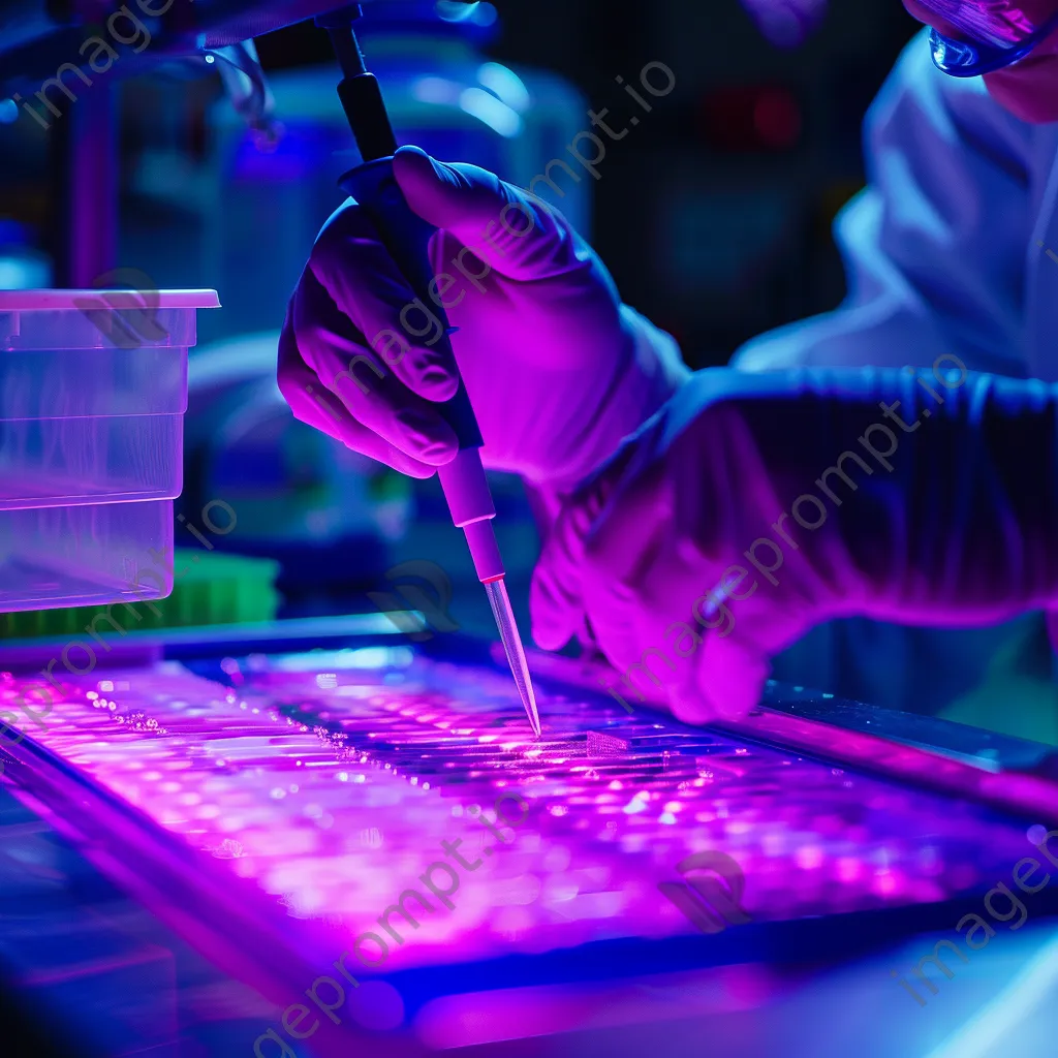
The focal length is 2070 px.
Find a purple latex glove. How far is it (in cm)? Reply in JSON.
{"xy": [500, 344], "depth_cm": 70.6}
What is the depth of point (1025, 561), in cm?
56.8
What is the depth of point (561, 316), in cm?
69.0
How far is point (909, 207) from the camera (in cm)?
102.5
